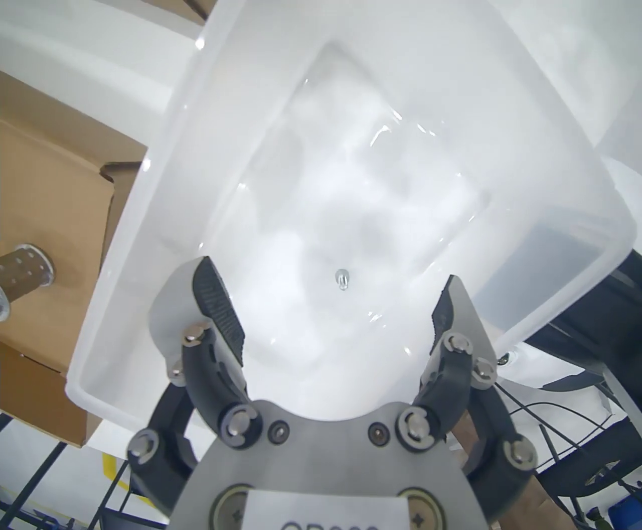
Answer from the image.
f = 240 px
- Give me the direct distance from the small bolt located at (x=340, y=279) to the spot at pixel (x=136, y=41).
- That's roughly 23.6 cm.
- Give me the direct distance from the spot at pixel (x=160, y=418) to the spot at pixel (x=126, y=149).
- That's roughly 17.5 cm.
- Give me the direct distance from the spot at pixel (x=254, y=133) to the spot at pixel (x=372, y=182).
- That's roughly 9.6 cm.
